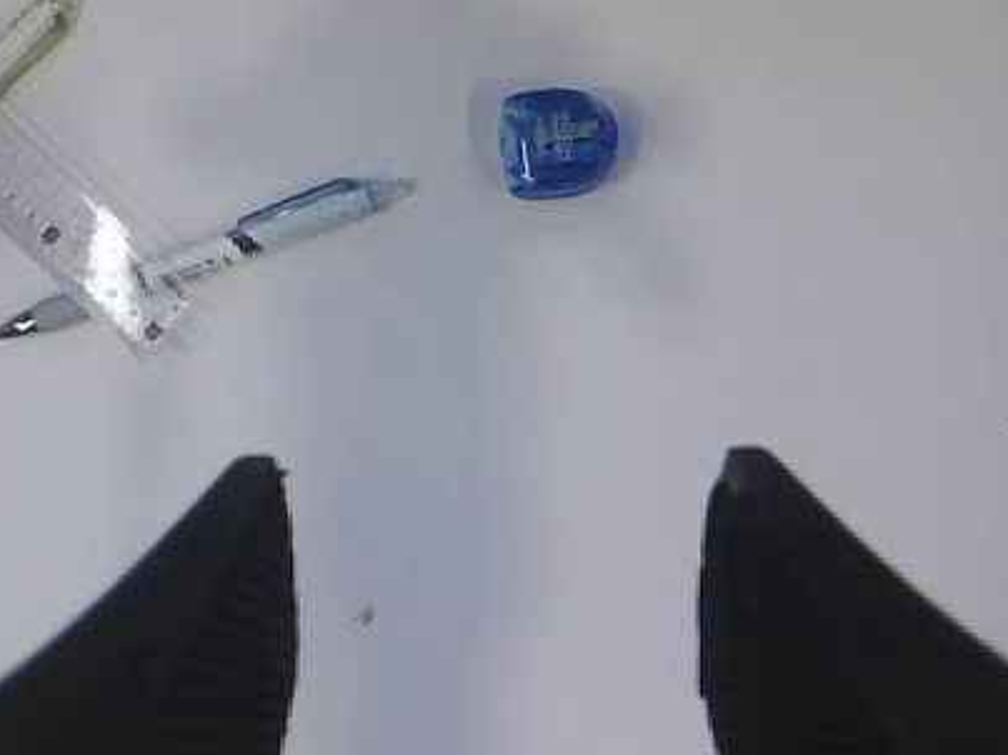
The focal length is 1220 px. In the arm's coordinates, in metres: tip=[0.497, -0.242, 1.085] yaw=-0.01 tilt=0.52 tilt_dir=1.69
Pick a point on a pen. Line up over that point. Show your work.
Pen: at (343, 201)
Where the gripper would land: (540, 380)
Gap right in the picture: about -0.068 m
Gap up in the picture: about 0.062 m
Picture right, in the arm's axes = (cos(yaw), sin(yaw)) = (cos(-0.01), sin(-0.01)) = (1.000, -0.010)
Picture up, in the arm's axes = (-sin(yaw), cos(yaw)) = (0.010, 1.000)
Move = gap right * picture right + gap up * picture up = -0.068 * (1.000, -0.010) + 0.062 * (0.010, 1.000) = (-0.067, 0.063) m
Goal = tip + move = (0.497, -0.242) + (-0.067, 0.063) = (0.430, -0.179) m
Length of the move = sqrt((-0.067)^2 + 0.063^2) = 0.092 m
Lined up before the move (within 0.02 m)? 0.092 >= 0.02, so no
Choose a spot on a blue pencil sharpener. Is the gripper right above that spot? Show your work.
Blue pencil sharpener: at (561, 138)
Where the gripper would land: (540, 380)
Gap right in the picture: about 0.008 m
Gap up in the picture: about 0.082 m
Picture right, in the arm's axes = (cos(yaw), sin(yaw)) = (cos(-0.01), sin(-0.01)) = (1.000, -0.010)
Picture up, in the arm's axes = (-sin(yaw), cos(yaw)) = (0.010, 1.000)
Move = gap right * picture right + gap up * picture up = 0.008 * (1.000, -0.010) + 0.082 * (0.010, 1.000) = (0.009, 0.082) m
Goal = tip + move = (0.497, -0.242) + (0.009, 0.082) = (0.506, -0.160) m
Length of the move = sqrt(0.009^2 + 0.082^2) = 0.082 m
Lined up (within 0.02 m)? 0.082 >= 0.02, so no
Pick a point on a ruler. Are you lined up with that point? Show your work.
Ruler: at (1, 163)
Where the gripper would land: (540, 380)
Gap right in the picture: about -0.191 m
Gap up in the picture: about 0.078 m
Picture right, in the arm's axes = (cos(yaw), sin(yaw)) = (cos(-0.01), sin(-0.01)) = (1.000, -0.010)
Picture up, in the arm's axes = (-sin(yaw), cos(yaw)) = (0.010, 1.000)
Move = gap right * picture right + gap up * picture up = -0.191 * (1.000, -0.010) + 0.078 * (0.010, 1.000) = (-0.190, 0.080) m
Goal = tip + move = (0.497, -0.242) + (-0.190, 0.080) = (0.307, -0.162) m
Length of the move = sqrt((-0.190)^2 + 0.080^2) = 0.206 m
Lined up (within 0.02 m)? 0.206 >= 0.02, so no
